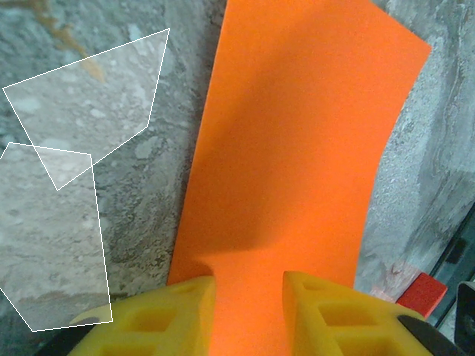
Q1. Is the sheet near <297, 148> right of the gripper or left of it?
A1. Right, that's it.

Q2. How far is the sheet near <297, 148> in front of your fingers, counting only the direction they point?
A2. 0.015 m forward.

